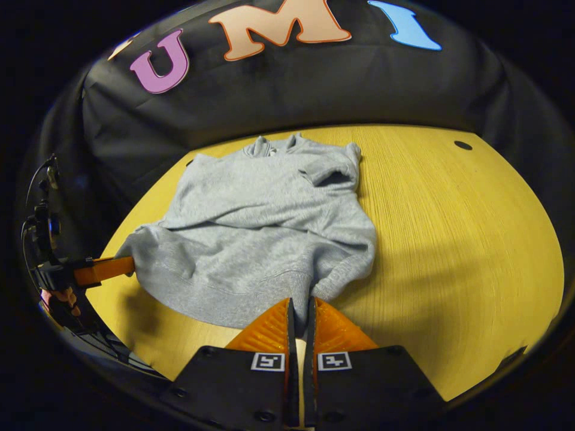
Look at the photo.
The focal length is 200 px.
**Guess how far the spot at pixel 340,362 is from the lens. Give it in cm. Just the number.**
5.5

**Please give distance of the spot at pixel 287,335 from the spot at pixel 390,133. Give it in cm. Just the number.**
54.5

**Estimate the real-world distance between the spot at pixel 197,149 and the spot at pixel 290,318. Give it in cm. Just the number.**
78.0

**Give an estimate of the distance between the spot at pixel 340,362 and the spot at pixel 459,285. Give it in cm. Just the number.**
18.9

**Distance of the spot at pixel 197,149 from camera < 50 cm? Answer yes or no.**
No

**How much distance separates the camera from the spot at pixel 287,335 (cm)? Just the number.**
8.6

